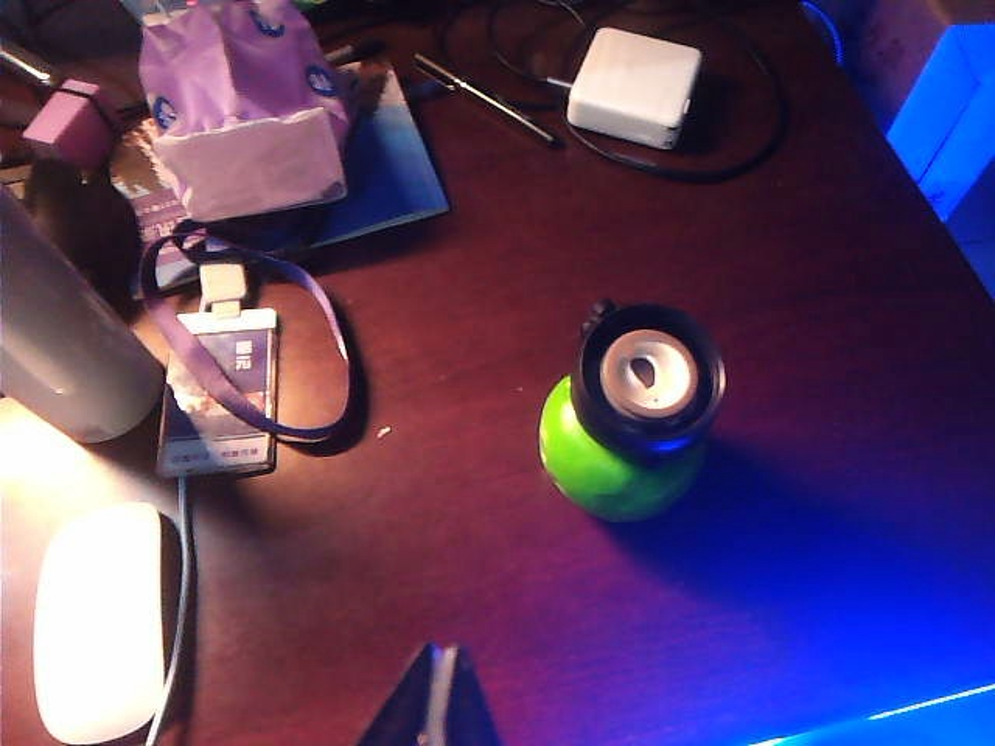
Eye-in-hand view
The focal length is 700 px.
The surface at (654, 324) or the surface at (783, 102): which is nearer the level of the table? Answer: The surface at (783, 102)
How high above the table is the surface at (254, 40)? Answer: 0.084 meters
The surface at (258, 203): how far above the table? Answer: 0.035 meters
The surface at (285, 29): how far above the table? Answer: 0.075 meters
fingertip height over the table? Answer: 0.267 meters
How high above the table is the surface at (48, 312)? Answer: 0.103 meters
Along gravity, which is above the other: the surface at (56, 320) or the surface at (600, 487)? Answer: The surface at (56, 320)
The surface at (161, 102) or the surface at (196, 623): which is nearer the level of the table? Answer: The surface at (196, 623)
